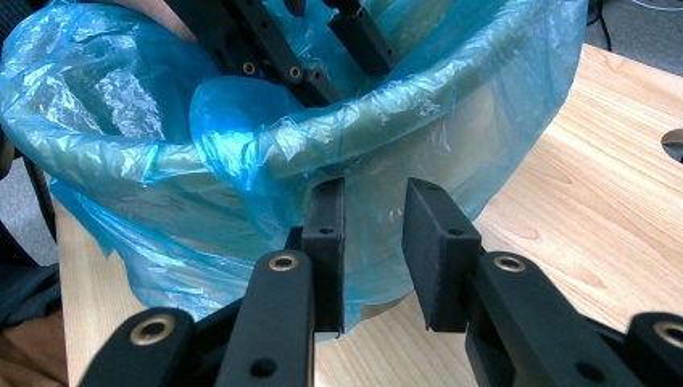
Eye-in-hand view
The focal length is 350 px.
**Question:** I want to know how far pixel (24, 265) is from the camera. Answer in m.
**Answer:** Depth: 0.448 m.

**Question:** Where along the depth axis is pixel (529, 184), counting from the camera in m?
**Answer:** Somewhere near 0.297 m.

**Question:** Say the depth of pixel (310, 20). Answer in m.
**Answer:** Estimated at 0.226 m.

